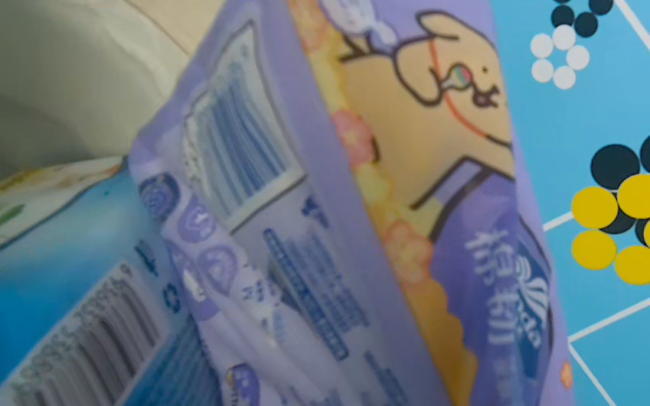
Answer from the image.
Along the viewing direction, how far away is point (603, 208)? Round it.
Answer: 0.34 meters
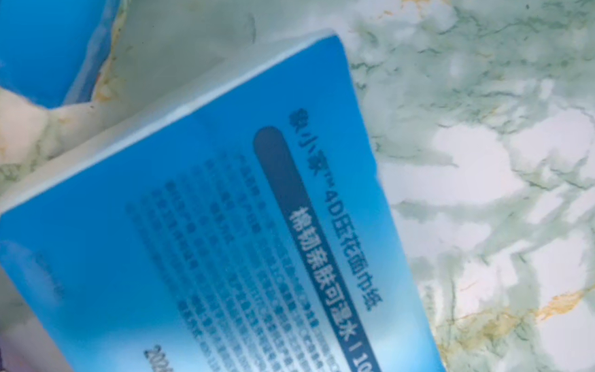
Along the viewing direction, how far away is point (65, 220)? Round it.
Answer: 0.09 meters
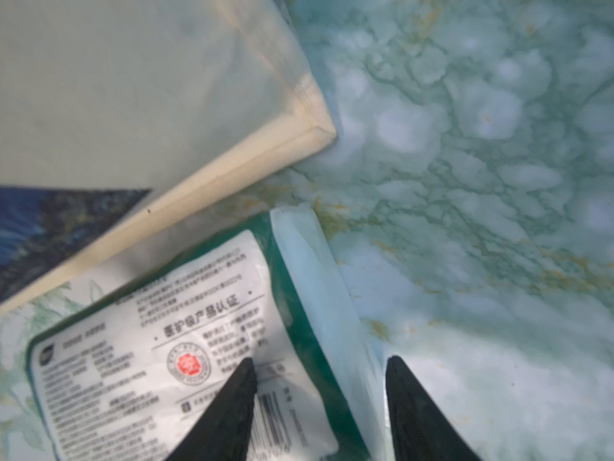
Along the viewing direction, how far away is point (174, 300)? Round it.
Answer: 0.10 meters
